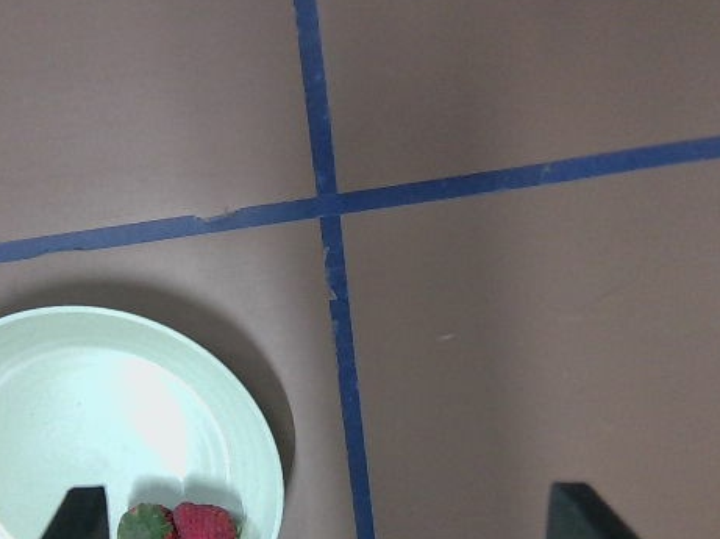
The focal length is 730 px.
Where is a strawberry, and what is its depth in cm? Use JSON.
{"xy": [206, 528], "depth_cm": 37.0}
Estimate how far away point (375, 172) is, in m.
0.336
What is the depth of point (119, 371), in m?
0.364
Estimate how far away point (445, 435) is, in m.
0.379
